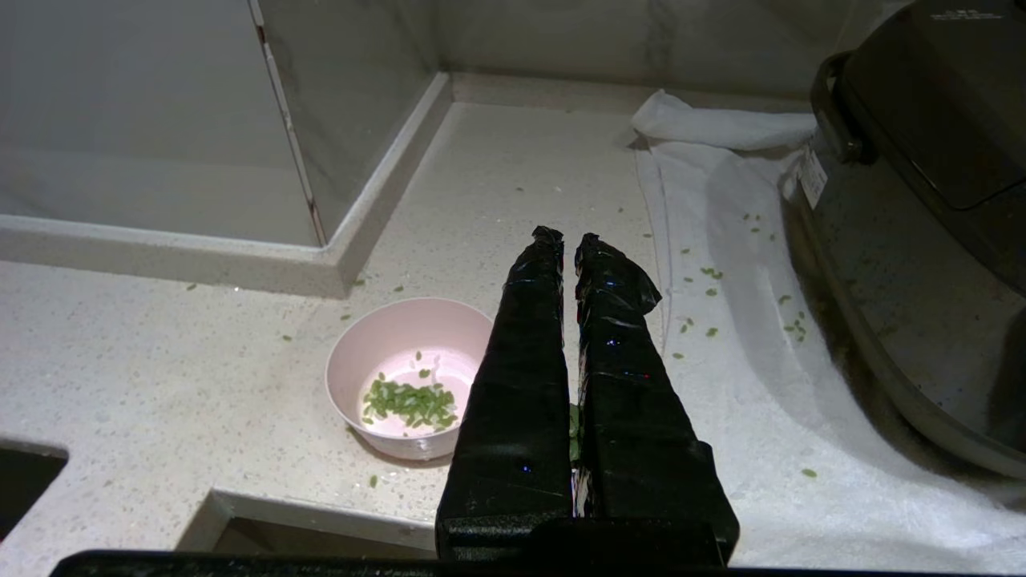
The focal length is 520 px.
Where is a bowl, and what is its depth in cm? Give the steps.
Pixel: (422, 335)
Endpoints: (376, 449), (424, 298)
Size in the image = sqrt((424 - 376)**2 + (449 - 298)**2) = 158 px
Physical size ~ 11.3 cm
Distance = focal length * physical size / size in the image = 520 * 11.3 / 158 = 37.2 cm
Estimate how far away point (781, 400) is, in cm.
37.6
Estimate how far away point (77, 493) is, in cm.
32.2
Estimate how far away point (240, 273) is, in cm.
44.2
